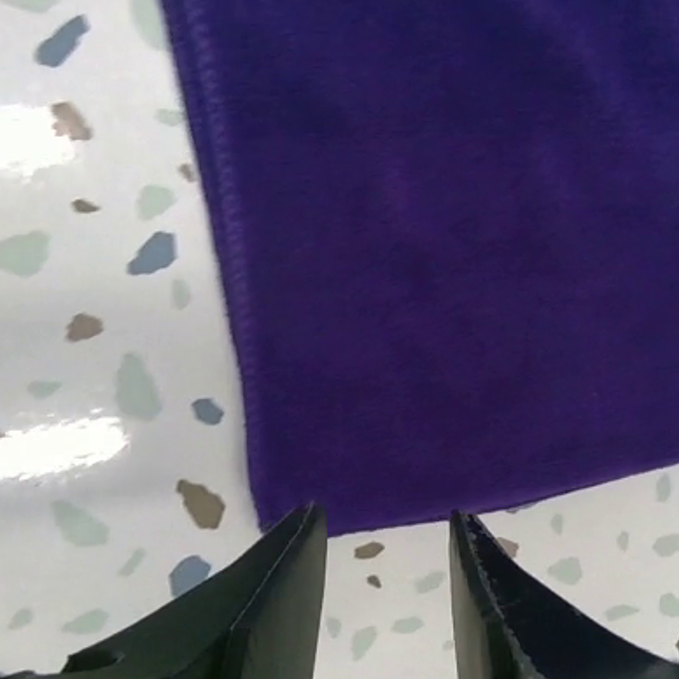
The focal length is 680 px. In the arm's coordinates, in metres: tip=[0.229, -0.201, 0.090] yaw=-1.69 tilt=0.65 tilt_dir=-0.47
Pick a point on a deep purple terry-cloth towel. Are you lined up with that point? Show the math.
Deep purple terry-cloth towel: at (557, 237)
Spot straight below the gripper: (333, 430)
Error right in the picture: about 0.074 m
Error up in the picture: about 0.061 m
Picture right, in the arm's axes = (cos(yaw), sin(yaw)) = (cos(-1.69), sin(-1.69)) = (-0.119, -0.993)
Picture up, in the arm's axes = (-sin(yaw), cos(yaw)) = (0.993, -0.119)
Move = error right * picture right + error up * picture up = 0.074 * (-0.119, -0.993) + 0.061 * (0.993, -0.119) = (0.052, -0.081) m
New position = tip + move = (0.229, -0.201) + (0.052, -0.081) = (0.281, -0.282) m
Length of the move = sqrt(0.052^2 + (-0.081)^2) = 0.096 m
Lined up (within 0.02 m)? 0.096 >= 0.02, so no
